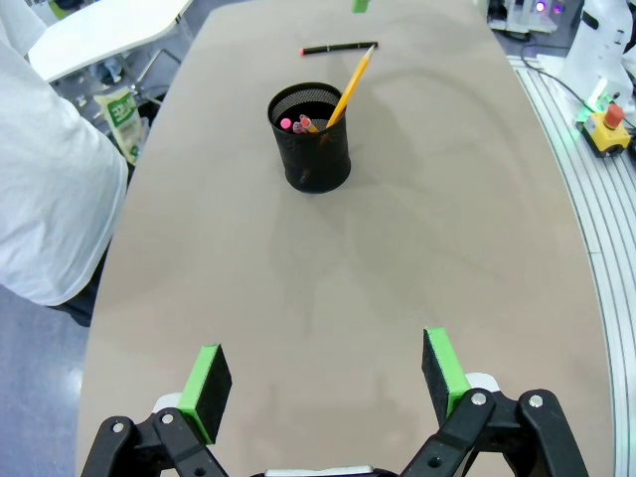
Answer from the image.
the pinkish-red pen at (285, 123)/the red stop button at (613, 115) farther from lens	The red stop button
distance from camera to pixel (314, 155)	36 cm
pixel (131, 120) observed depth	153 cm
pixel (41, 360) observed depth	137 cm
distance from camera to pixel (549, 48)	197 cm
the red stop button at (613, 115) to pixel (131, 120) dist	184 cm
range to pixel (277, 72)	55 cm
